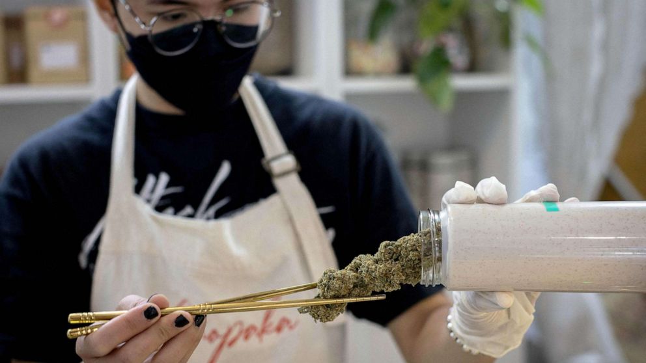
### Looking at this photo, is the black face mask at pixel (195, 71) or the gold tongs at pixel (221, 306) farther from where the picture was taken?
The farther one is the black face mask.

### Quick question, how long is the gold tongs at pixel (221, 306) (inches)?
9.8 inches, roughly.

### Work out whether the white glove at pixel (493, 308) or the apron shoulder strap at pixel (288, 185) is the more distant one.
Farther: the apron shoulder strap

